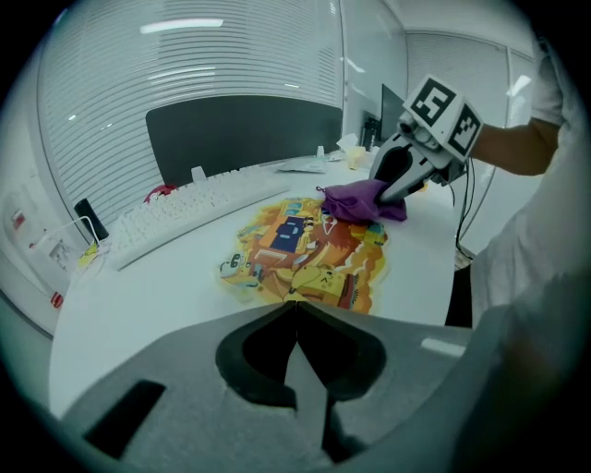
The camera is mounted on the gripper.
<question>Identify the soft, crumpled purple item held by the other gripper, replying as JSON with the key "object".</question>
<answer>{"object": "purple cloth or fabric pouch"}</answer>
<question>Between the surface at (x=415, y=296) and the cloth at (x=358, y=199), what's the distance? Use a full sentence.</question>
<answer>A string stretched from the surface at (x=415, y=296) to the cloth at (x=358, y=199) would measure 0.147 metres.</answer>
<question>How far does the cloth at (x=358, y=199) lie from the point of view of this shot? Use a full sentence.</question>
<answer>The distance from the camera to the cloth at (x=358, y=199) comes out to 0.195 metres.</answer>
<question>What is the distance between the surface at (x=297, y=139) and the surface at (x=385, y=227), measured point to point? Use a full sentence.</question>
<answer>The distance separating the surface at (x=297, y=139) and the surface at (x=385, y=227) is roughly 0.521 metres.</answer>
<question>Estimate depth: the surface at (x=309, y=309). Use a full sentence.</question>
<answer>Seen from the camera, the surface at (x=309, y=309) lies at a depth of 0.096 metres.</answer>
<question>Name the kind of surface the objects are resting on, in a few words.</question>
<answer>A white desk</answer>
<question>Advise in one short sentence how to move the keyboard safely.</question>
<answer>Grip it firmly by its edges and keep it level, without pressing the keys.</answer>
